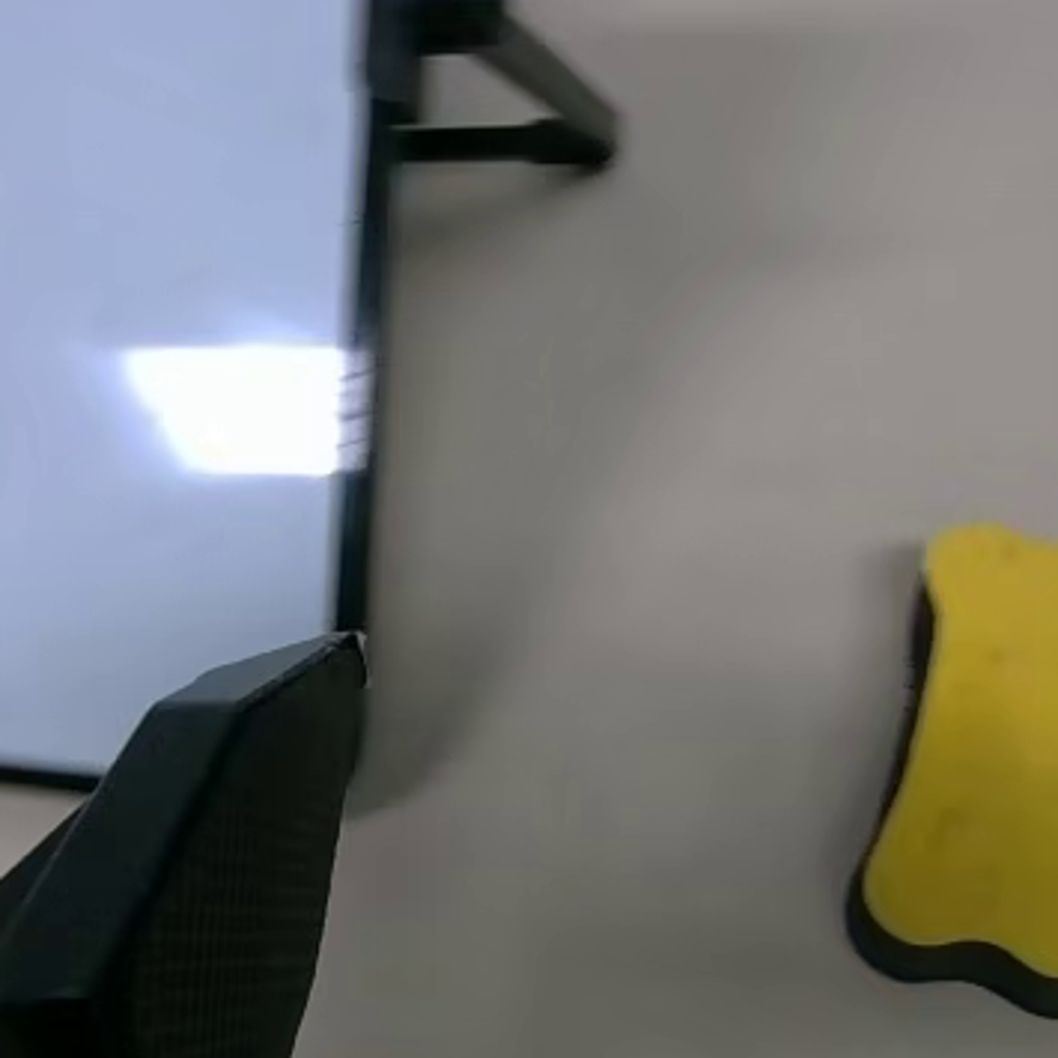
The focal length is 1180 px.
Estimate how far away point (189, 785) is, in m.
0.069
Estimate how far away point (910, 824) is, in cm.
17.6
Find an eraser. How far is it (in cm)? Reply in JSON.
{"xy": [1017, 761], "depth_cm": 17.9}
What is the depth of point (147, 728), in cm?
7.6
